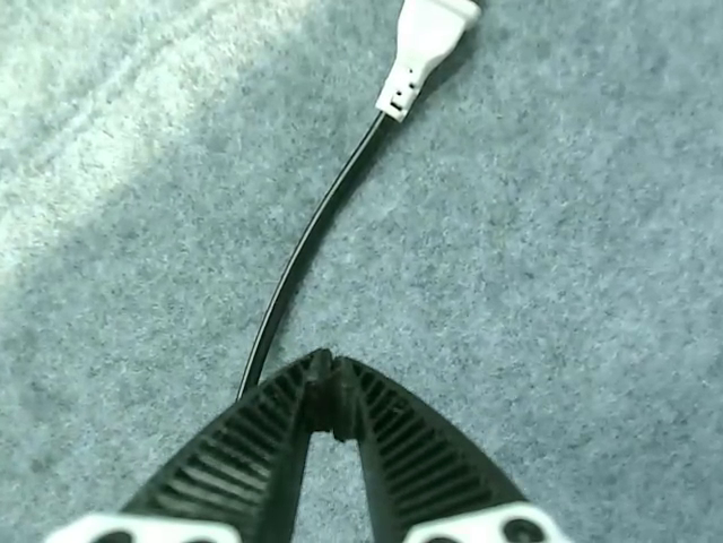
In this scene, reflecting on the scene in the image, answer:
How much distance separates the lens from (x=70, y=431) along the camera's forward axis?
17.4cm

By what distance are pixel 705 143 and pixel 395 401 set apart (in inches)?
5.60

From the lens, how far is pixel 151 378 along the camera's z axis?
0.173 metres

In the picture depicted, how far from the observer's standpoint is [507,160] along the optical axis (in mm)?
169

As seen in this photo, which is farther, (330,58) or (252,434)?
(330,58)

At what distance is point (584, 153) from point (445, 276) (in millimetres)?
61

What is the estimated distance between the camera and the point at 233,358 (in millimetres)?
173

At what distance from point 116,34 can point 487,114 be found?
0.394 feet

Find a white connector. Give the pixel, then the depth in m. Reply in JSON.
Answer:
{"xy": [424, 45], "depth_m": 0.155}

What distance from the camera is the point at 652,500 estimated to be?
0.605 feet

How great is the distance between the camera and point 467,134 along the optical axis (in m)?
0.168

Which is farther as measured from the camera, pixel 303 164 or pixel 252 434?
pixel 303 164

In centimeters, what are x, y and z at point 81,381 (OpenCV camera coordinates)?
(-9.8, 3.7, 17.2)

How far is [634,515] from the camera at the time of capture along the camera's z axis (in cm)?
18.5

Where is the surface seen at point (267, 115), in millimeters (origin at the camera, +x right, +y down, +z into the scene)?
(-34, -51, 165)

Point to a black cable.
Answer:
(312, 244)

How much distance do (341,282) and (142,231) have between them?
6.7 centimetres

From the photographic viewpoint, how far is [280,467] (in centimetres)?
9.0
